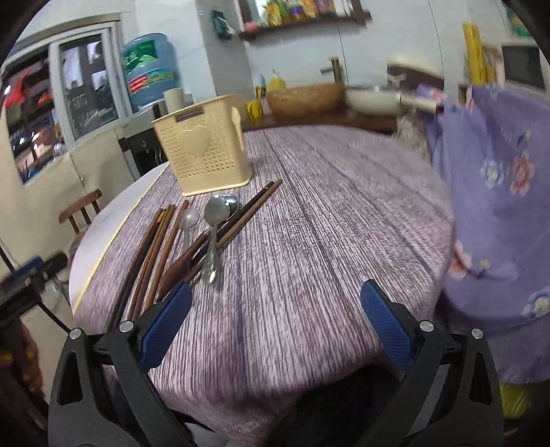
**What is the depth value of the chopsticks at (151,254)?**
9.3 in

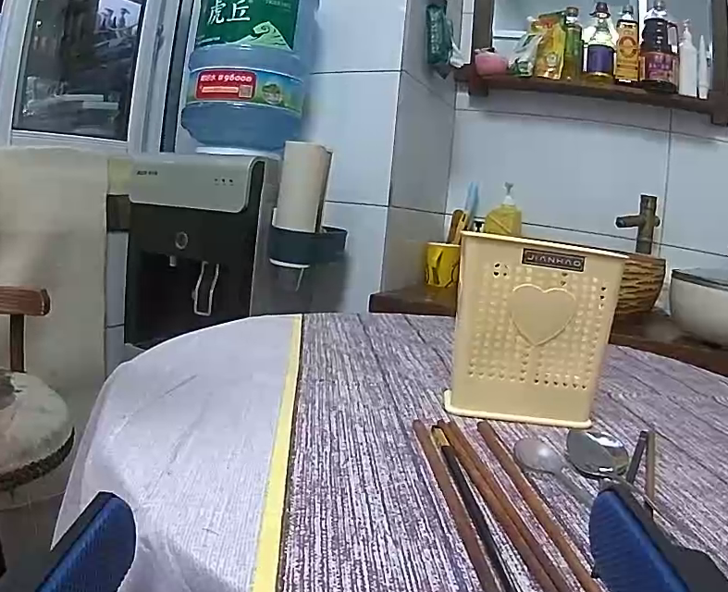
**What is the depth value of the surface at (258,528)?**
10.7 in

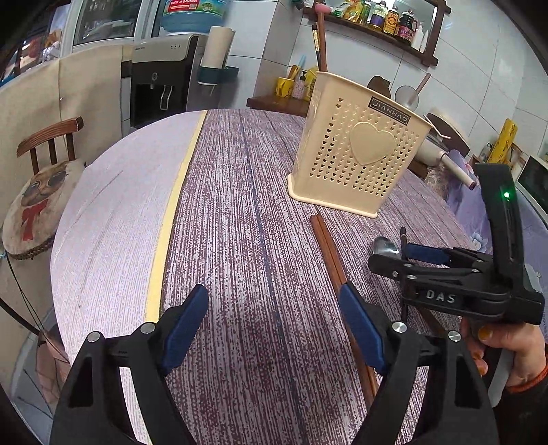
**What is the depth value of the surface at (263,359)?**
4.7 in

